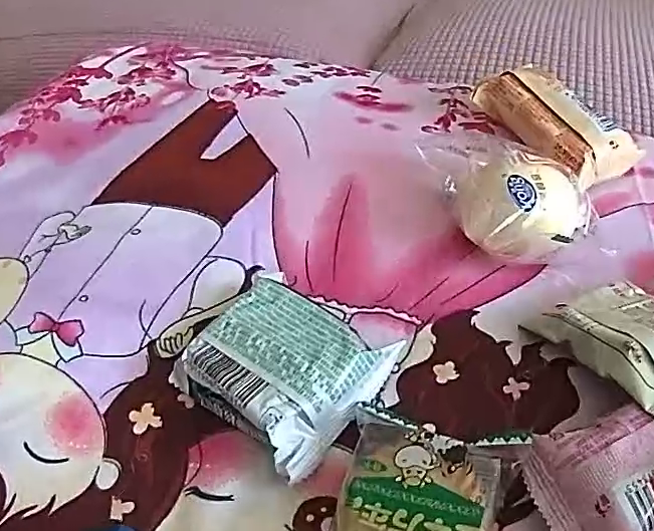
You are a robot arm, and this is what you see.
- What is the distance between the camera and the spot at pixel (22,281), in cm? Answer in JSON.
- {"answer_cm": 26.9}
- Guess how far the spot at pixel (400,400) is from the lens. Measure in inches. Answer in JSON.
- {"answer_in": 9.2}
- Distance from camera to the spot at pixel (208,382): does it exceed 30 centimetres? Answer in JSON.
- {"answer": false}
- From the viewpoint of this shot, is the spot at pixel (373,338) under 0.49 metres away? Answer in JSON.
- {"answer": true}
